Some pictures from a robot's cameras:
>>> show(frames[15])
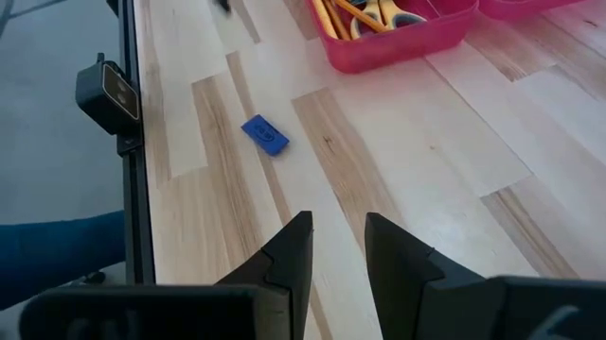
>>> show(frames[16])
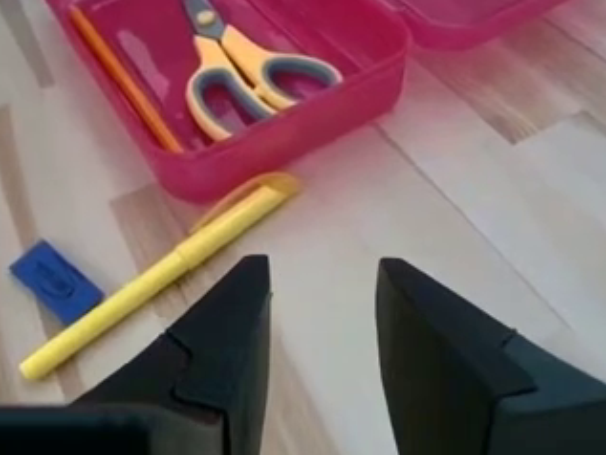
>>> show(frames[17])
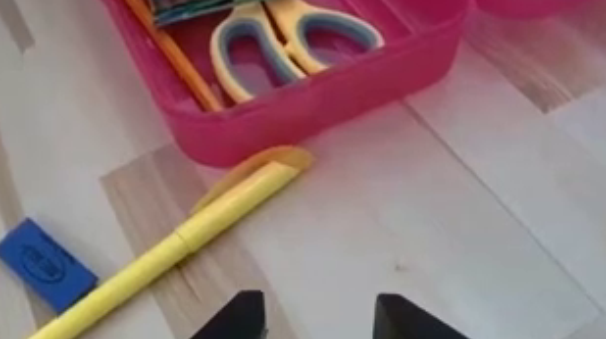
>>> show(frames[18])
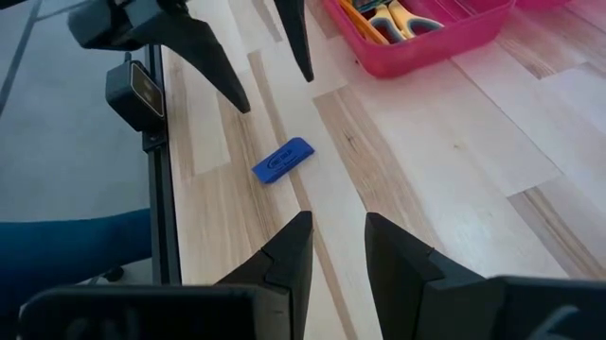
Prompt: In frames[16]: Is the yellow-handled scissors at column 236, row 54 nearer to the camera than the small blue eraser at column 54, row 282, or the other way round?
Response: small blue eraser

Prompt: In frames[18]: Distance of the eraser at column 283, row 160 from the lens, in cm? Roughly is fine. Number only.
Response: 25

